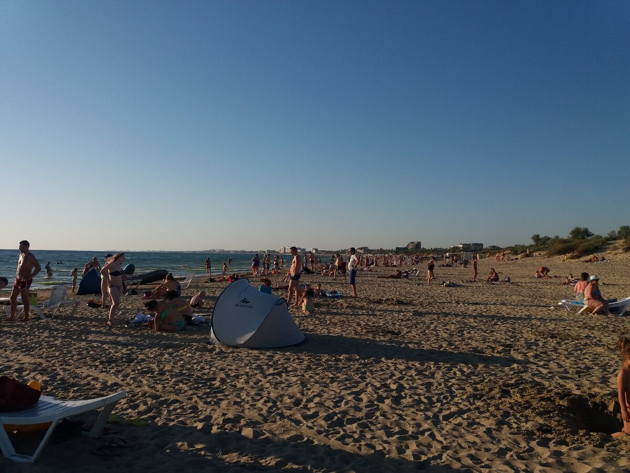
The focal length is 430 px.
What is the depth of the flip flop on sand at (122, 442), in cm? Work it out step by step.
Edges: (109, 441), (134, 444)
Real size ≈ 21.4 cm
Size in the image = sqrt((134 - 109)^2 + (444 - 441)^2) = 25 px
Distance = focal length * real size / size in the image = 430 * 21.4 / 25 = 368.1 cm
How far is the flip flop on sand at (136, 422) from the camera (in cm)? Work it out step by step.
Edges: (125, 421), (147, 421)
Real size ≈ 20.7 cm
Size in the image = 147 - 125 = 22 px
Distance = focal length * real size / size in the image = 430 * 20.7 / 22 = 404.6 cm
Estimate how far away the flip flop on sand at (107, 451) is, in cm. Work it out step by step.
Edges: (91, 451), (120, 451)
Real size ≈ 23.2 cm
Size in the image = 120 - 91 = 29 px
Distance = focal length * real size / size in the image = 430 * 23.2 / 29 = 344.0 cm
